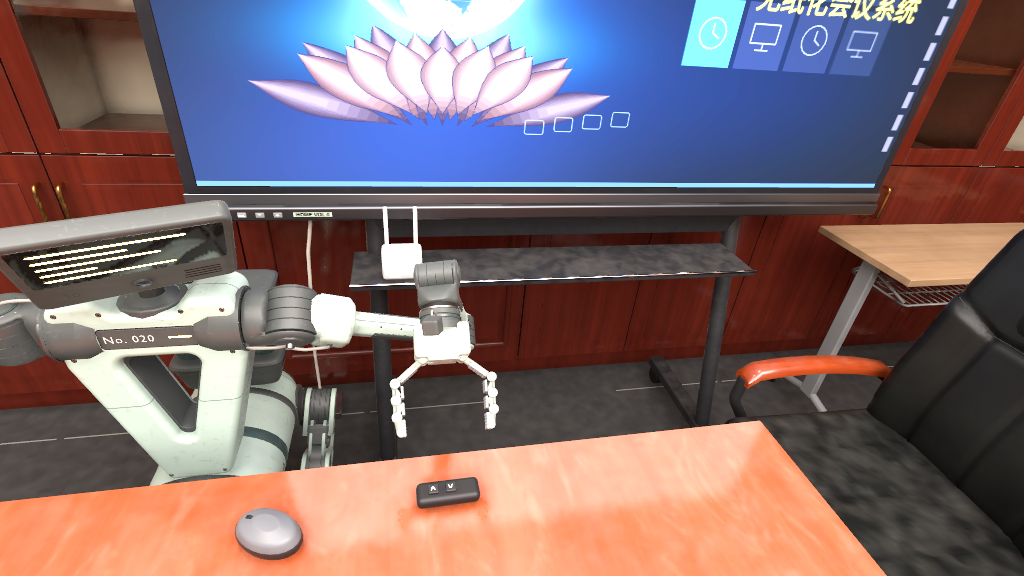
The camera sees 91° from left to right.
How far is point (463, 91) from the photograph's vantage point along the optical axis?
118.5cm

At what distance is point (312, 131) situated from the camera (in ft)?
3.82

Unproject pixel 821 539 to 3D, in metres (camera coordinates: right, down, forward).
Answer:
(0.465, 0.378, 0.761)

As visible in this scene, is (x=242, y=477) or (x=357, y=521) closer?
(x=357, y=521)

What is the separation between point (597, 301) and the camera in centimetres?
204.5

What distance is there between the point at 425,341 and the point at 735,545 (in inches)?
21.43

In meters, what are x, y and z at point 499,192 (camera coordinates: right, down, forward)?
(-0.033, -0.252, 1.338)

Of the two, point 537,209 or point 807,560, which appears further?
point 537,209

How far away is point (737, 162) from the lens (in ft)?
4.69

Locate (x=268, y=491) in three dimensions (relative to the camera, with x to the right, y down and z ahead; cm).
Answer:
(-36.5, 30.5, 75.9)

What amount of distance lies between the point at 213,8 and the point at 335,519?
993 millimetres

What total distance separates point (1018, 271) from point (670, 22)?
36.68 inches

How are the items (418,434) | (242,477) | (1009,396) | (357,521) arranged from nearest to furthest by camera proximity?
(357,521) → (242,477) → (1009,396) → (418,434)

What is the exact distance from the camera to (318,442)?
1.34m

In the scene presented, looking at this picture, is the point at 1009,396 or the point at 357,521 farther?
the point at 1009,396

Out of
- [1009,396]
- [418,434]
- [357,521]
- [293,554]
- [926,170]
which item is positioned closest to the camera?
[293,554]

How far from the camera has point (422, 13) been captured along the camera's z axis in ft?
3.56

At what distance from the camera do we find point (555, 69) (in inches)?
47.24

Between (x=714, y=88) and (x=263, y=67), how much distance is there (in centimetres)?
107.4

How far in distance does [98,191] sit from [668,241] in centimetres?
187.2

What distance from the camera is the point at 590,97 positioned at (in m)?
1.25

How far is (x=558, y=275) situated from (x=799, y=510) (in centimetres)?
77.5

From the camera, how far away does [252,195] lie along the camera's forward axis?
121.0 centimetres
